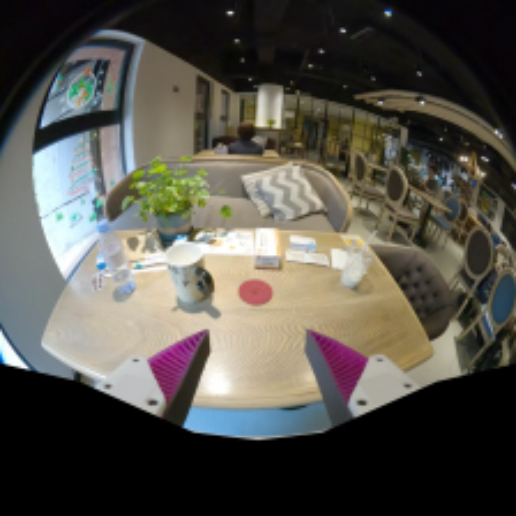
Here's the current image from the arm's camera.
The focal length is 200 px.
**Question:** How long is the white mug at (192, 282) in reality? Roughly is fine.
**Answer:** about 5 inches

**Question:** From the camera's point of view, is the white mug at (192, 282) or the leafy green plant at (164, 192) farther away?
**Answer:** the leafy green plant

